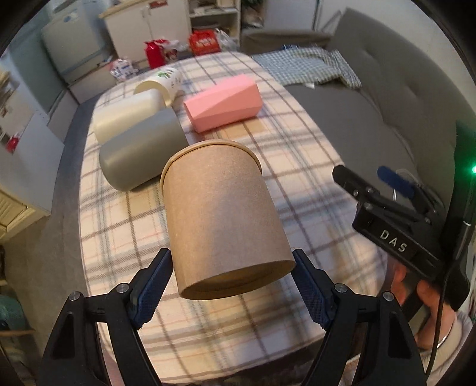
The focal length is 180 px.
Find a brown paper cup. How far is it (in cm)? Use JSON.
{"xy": [230, 246], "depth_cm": 8.3}
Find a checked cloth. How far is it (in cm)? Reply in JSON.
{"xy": [192, 341], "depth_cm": 15.1}
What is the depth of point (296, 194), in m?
0.211
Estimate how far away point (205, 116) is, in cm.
21.0
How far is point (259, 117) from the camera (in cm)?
25.8
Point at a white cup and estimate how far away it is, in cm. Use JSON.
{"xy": [166, 79], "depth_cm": 22.2}
